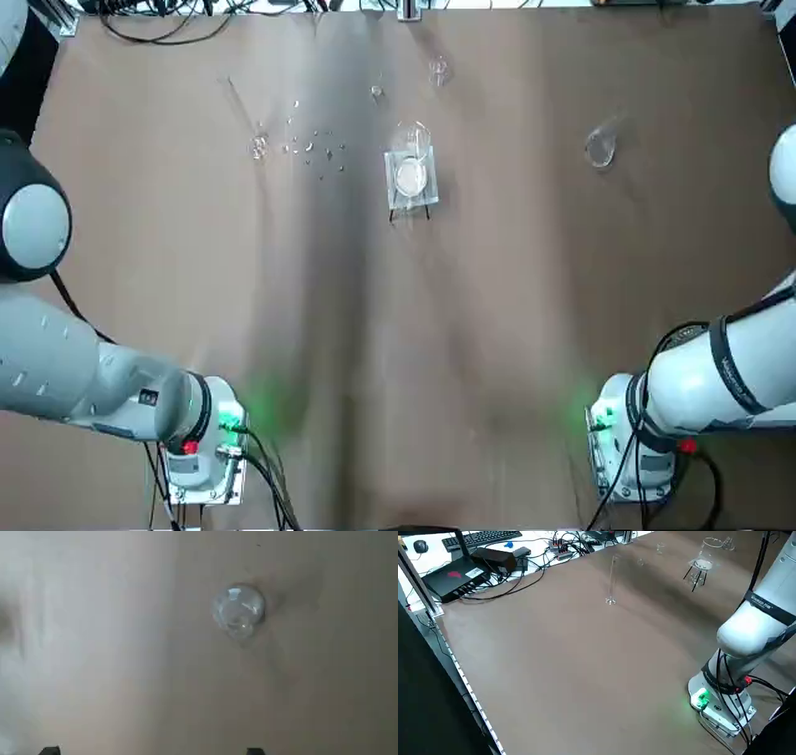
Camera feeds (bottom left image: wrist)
- Which way must you shift to be aligned with the flask located at (240, 609): left or right? Tell me briefly.
- The flask located at (240, 609)? right.
- In the hand cam, gripper up or down to aim squarely at the flask located at (240, 609)? Tell me briefly.
- Looks like up.
- what is distance of the flask located at (240, 609) to the camera
Tell me briefly.
- Maybe 0.567 m.
